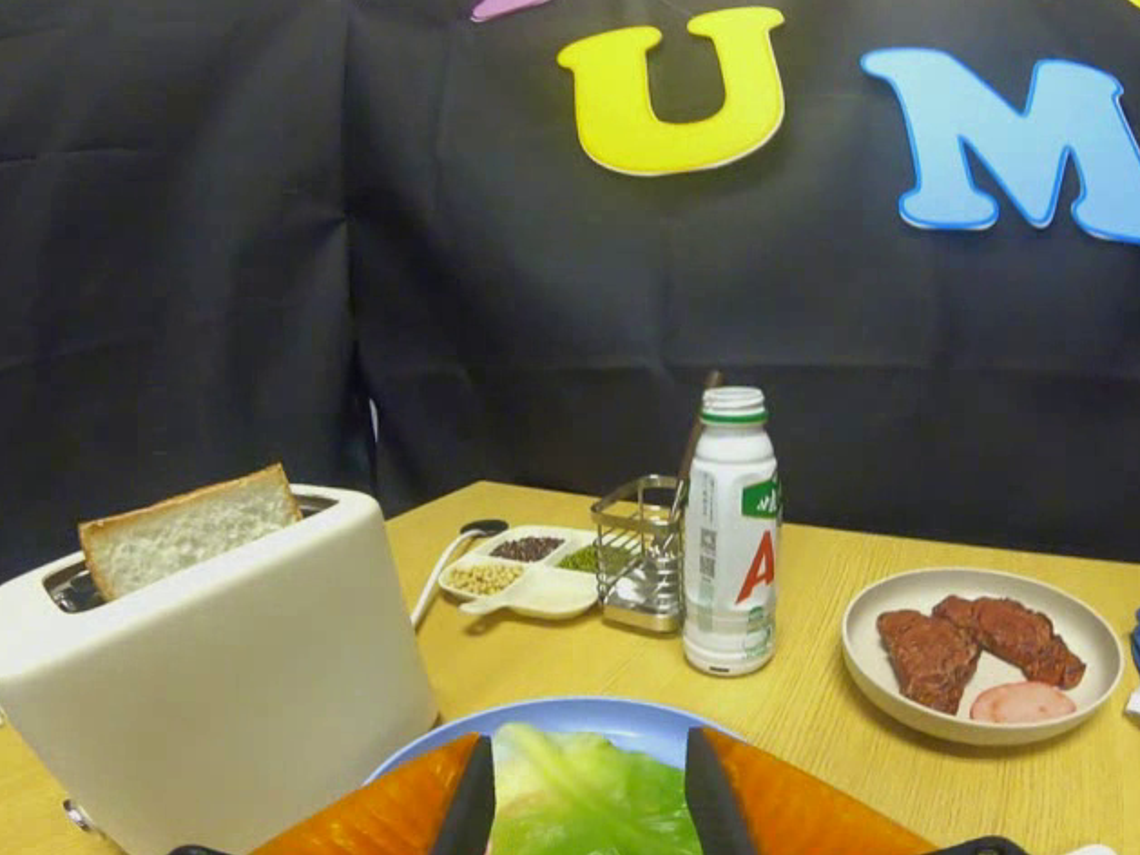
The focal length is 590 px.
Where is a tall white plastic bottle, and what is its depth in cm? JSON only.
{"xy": [731, 538], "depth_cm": 34.7}
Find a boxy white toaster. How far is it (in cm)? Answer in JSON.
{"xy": [212, 676], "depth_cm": 19.6}
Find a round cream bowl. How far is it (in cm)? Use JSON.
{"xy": [981, 651], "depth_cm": 33.1}
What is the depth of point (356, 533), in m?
0.267
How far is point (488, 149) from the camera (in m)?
0.679
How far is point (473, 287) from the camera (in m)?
0.767
